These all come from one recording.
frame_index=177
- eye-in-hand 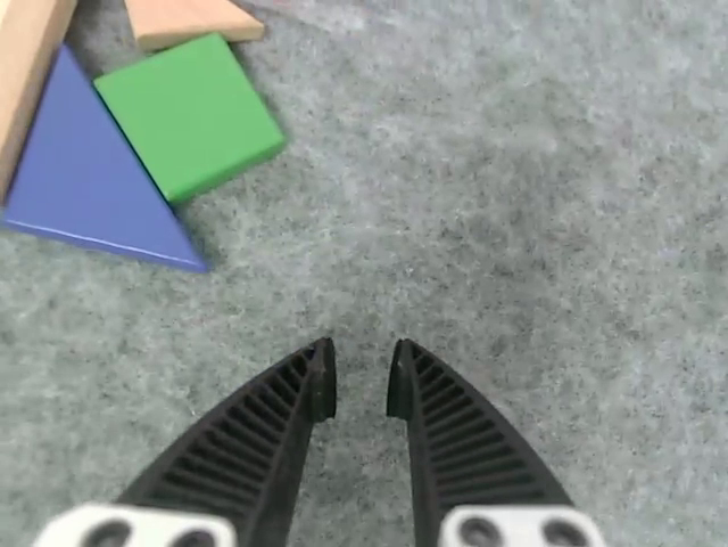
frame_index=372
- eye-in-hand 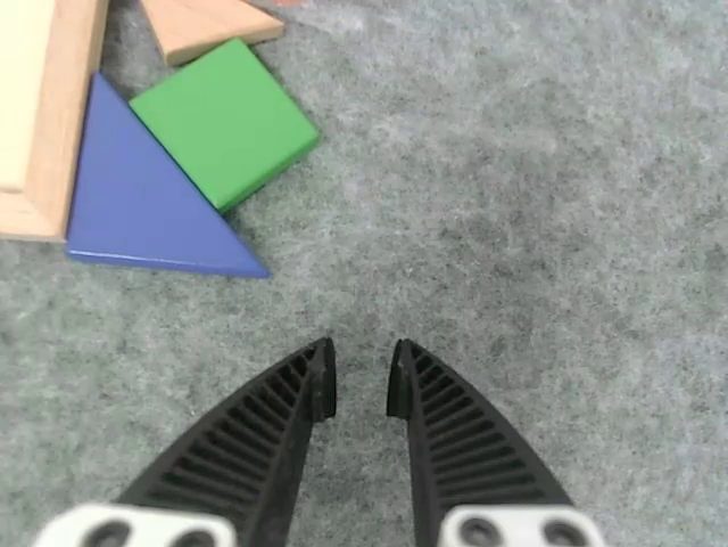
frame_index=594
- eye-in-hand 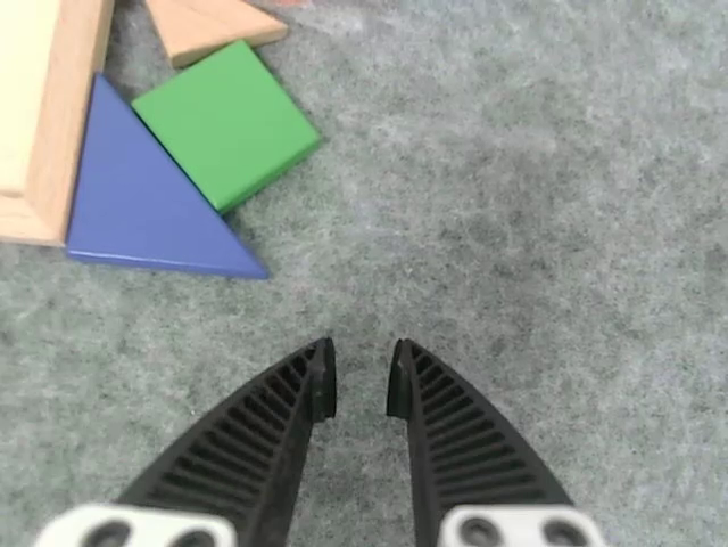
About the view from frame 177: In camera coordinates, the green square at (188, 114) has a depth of 14 cm.
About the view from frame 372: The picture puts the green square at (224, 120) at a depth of 14 cm.
